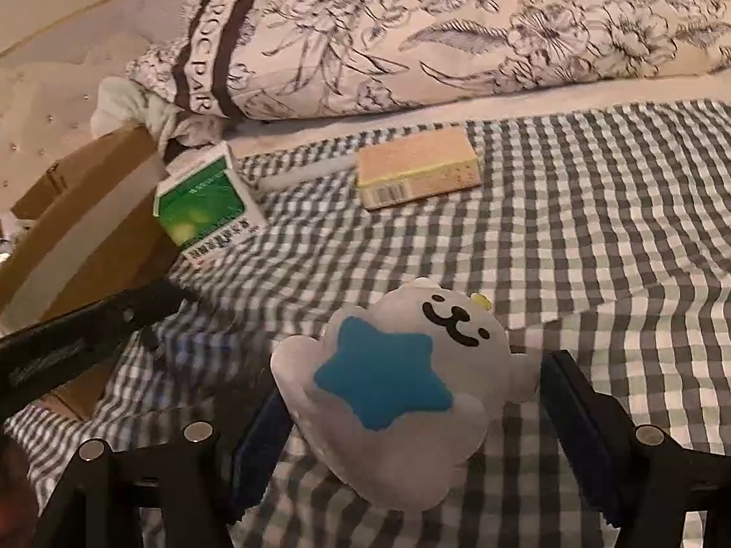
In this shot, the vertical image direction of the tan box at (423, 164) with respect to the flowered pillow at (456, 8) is down.
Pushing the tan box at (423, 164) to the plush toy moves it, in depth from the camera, closer
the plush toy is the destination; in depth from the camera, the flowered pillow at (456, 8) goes closer
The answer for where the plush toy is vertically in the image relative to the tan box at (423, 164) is down.
